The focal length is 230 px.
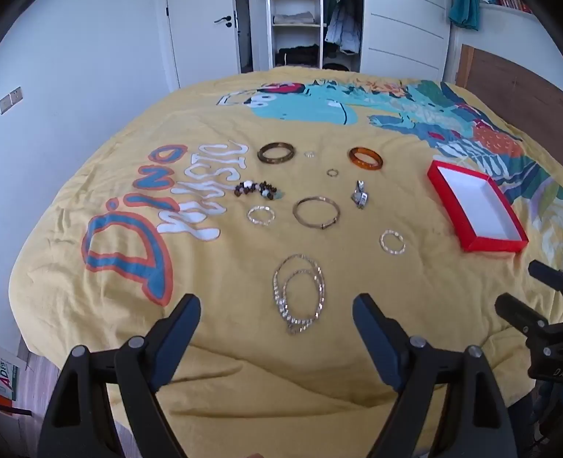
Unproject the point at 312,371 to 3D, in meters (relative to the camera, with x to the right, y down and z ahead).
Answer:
(0.031, 0.138, 0.186)

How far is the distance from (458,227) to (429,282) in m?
0.134

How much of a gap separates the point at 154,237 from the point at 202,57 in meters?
2.082

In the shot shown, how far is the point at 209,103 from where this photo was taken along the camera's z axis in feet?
2.323

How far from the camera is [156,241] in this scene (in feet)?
0.930

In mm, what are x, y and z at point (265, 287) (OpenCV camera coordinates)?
(-18, 66, 246)

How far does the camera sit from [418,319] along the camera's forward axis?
0.214m

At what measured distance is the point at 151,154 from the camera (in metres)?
0.468

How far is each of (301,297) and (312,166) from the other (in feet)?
0.873

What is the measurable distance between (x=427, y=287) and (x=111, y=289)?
16.20 inches

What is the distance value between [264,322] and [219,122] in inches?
20.98

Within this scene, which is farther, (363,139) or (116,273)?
(363,139)

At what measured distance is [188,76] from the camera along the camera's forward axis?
1741 mm

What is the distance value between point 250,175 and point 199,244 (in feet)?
0.565

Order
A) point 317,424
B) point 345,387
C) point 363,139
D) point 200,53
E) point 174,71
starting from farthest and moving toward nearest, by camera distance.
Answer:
point 174,71 → point 200,53 → point 363,139 → point 345,387 → point 317,424

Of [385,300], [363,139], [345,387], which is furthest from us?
[363,139]

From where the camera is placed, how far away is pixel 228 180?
38.3 cm

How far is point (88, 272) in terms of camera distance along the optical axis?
0.812 feet

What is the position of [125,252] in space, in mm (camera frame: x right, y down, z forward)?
(-227, 33, 270)

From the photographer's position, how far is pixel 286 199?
35.3 cm

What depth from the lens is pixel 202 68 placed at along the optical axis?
1.626m

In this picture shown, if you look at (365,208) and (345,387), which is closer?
(345,387)
